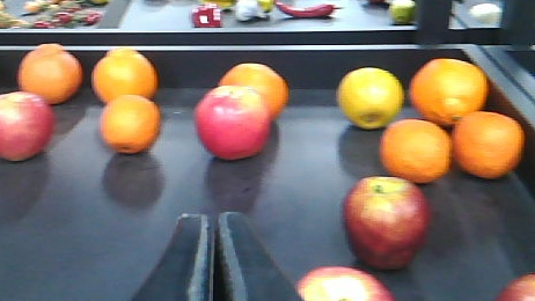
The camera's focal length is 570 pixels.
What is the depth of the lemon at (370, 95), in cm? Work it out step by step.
Actual size ≈ 8.3 cm
Endpoints: (347, 118), (392, 74)
Size in pixels = √((392 − 347)² + (118 − 74)²) = 63 px
Depth = focal length × actual size / size in pixels = 570 × 8.3 / 63 = 75.1 cm
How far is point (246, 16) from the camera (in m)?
1.356
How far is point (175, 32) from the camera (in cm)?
105.6
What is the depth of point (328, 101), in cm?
90.7
